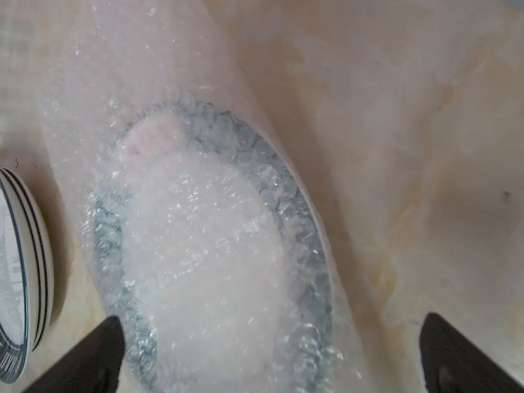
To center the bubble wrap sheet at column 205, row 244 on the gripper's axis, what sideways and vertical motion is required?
Left: 1.3 in; down: 0.8 in
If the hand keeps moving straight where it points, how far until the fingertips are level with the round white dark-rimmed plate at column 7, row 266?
7.3 in
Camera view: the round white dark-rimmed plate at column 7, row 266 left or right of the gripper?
Left
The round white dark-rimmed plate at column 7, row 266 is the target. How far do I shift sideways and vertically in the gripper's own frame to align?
Left: 11.2 in; down: 5.9 in
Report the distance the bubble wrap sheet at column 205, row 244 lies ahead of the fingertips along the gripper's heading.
2.6 in
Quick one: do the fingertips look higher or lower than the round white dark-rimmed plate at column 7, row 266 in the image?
Lower
